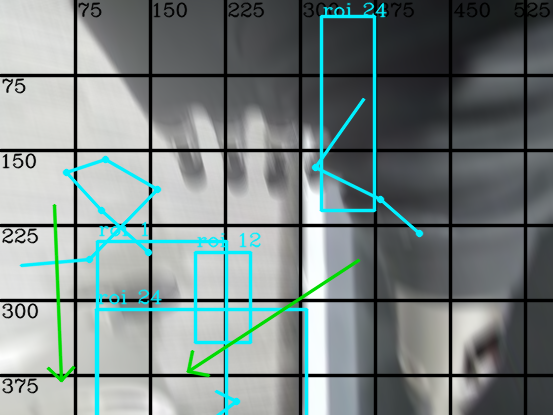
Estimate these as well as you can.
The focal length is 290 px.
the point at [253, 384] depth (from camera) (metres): 0.633
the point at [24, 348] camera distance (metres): 0.239
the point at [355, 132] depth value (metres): 0.062
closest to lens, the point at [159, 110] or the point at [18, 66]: point at [159, 110]
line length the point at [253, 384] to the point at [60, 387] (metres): 0.592
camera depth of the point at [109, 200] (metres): 0.593
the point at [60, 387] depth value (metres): 0.133
